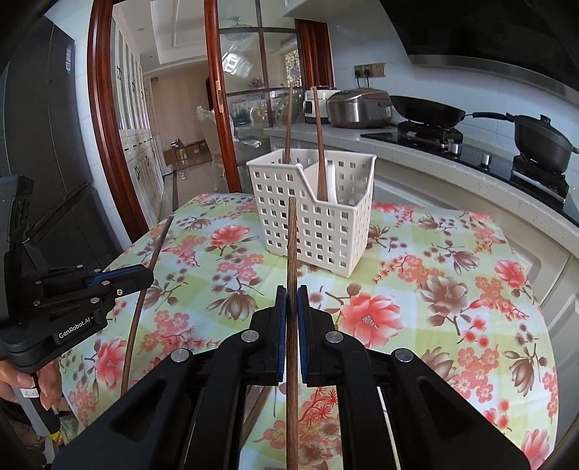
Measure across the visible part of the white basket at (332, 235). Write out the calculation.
Actual size ~ 16.2 cm
Opposite edges: (301, 260), (312, 149)
Size in pixels = sqrt((312 - 301)**2 + (260 - 149)**2) = 112 px
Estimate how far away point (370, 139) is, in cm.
66.9
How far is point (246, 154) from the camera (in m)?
1.466
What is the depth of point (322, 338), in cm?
7.6
